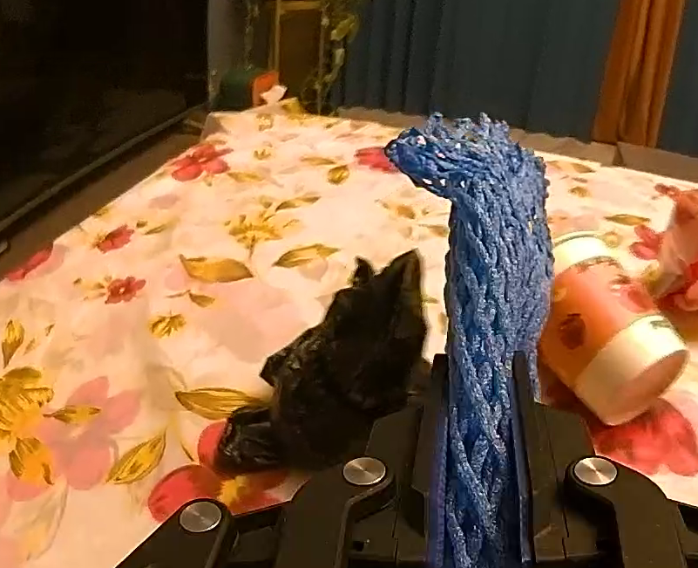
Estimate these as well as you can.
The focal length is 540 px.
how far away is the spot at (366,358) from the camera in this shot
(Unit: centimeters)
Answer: 19.8 centimeters
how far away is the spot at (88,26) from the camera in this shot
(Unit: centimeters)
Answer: 106.3 centimeters
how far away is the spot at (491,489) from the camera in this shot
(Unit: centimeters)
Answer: 8.4 centimeters
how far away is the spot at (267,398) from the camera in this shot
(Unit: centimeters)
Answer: 25.6 centimeters
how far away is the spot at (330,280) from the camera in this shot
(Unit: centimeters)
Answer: 34.1 centimeters
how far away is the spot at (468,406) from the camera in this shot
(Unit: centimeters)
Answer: 9.5 centimeters
